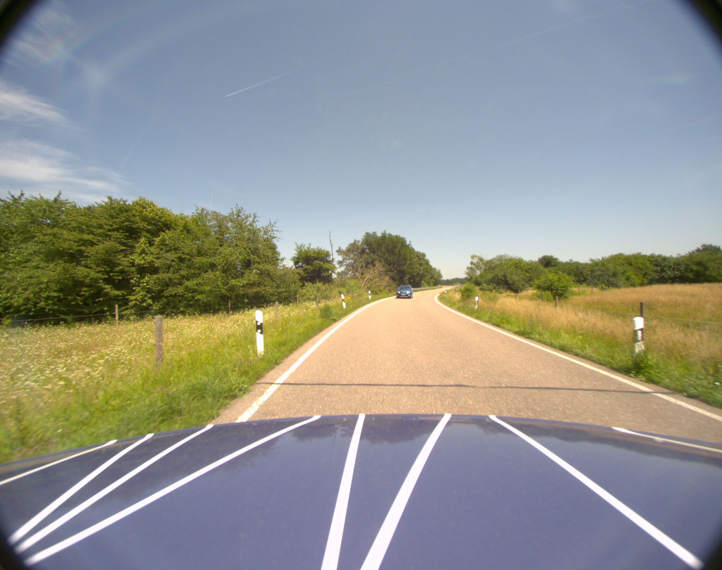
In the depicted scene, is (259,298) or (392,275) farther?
(392,275)

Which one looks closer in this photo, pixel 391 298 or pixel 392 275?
pixel 391 298

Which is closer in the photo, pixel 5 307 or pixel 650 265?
pixel 5 307

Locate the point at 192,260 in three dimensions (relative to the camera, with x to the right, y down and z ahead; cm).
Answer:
(-1481, -237, 2216)

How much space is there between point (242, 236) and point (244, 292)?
576 centimetres

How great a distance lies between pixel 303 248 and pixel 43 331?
23344 millimetres

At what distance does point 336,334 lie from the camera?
8.35 m

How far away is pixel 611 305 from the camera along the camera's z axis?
1852 cm

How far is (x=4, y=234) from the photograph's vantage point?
17.1 metres

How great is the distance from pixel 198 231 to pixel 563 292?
121 ft

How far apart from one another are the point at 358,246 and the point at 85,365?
45.1 meters

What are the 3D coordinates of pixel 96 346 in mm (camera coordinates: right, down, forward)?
(-10506, 2326, 10014)

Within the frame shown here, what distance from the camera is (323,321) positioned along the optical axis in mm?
10336

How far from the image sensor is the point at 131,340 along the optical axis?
1119cm

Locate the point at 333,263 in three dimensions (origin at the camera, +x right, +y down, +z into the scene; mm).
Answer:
(-3781, -3177, 33618)

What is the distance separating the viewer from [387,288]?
41.5 metres

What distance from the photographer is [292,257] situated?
34947 millimetres

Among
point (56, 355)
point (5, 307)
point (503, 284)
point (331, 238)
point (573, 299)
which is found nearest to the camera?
point (56, 355)

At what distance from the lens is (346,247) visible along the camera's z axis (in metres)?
51.4

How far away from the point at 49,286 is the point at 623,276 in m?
74.7

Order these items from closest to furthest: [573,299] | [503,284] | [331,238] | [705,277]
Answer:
[573,299] < [331,238] < [503,284] < [705,277]

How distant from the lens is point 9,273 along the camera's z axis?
15867 millimetres

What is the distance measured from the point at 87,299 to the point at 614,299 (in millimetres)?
39778
